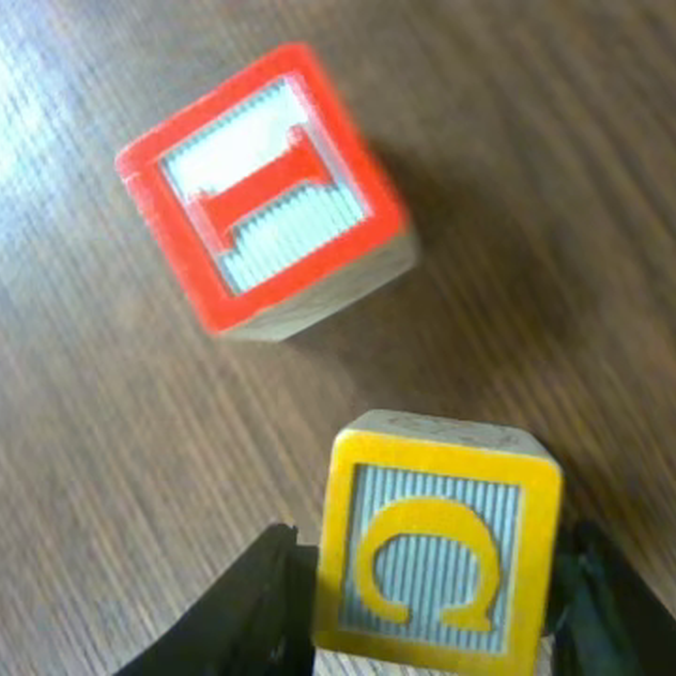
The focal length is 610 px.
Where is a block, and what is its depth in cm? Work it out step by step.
Pixel: (258, 184)
Opposite edges: (170, 261), (365, 145)
Span in pixels = √((365 - 170)² + (261 - 145)²) = 227 px
Actual span ≈ 3.1 cm
Distance = focal length × actual span / span in pixels = 610 × 3.1 / 227 = 8.3 cm
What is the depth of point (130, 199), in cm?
11.6
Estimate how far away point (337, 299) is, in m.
0.10
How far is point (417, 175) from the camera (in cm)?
11.1
